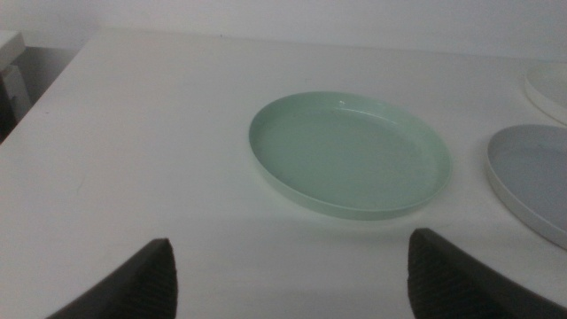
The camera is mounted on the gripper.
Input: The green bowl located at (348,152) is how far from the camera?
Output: 38.2 centimetres
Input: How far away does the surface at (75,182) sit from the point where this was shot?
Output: 32.4 centimetres
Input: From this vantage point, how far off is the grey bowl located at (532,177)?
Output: 37.8 centimetres
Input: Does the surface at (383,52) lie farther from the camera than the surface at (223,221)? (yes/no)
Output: yes
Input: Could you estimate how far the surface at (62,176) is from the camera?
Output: 32.9 centimetres
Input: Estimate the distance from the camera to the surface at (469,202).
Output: 34.4 centimetres
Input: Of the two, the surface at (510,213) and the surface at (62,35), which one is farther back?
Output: the surface at (62,35)
